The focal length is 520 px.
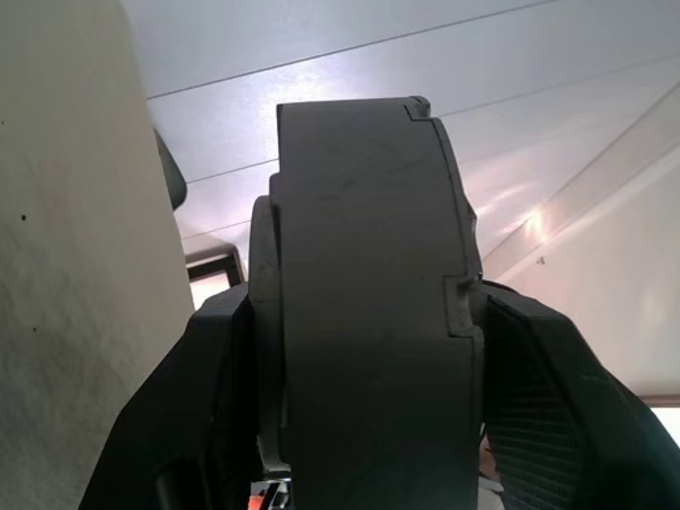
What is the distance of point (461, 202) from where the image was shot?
0.092 metres

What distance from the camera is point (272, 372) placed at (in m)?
0.083

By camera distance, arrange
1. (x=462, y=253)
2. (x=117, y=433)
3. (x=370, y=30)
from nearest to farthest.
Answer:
(x=117, y=433) < (x=462, y=253) < (x=370, y=30)

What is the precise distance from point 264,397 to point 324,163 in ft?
0.143

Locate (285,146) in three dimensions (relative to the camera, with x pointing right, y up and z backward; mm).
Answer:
(-10, 21, -101)

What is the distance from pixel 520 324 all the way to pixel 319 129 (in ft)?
0.179

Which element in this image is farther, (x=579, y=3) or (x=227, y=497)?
(x=579, y=3)

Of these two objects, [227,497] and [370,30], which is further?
[370,30]

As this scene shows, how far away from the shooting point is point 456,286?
0.082m

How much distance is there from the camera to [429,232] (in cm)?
8.7

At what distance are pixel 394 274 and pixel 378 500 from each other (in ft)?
0.117

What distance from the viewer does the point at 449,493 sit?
82mm

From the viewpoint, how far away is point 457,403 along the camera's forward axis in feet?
0.259

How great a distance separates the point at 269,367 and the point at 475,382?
32 millimetres

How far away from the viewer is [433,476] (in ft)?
0.265

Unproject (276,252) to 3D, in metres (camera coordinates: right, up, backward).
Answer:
(-0.011, 0.001, -0.088)

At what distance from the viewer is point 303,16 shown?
0.774 m

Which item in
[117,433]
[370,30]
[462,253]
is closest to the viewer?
[117,433]

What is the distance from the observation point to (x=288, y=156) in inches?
3.87

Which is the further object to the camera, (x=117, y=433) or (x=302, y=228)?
(x=302, y=228)

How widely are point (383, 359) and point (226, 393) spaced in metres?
0.024

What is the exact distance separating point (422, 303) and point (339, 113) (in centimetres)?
5.0

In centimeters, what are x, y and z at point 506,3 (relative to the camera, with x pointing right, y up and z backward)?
(26.9, 40.9, -84.1)
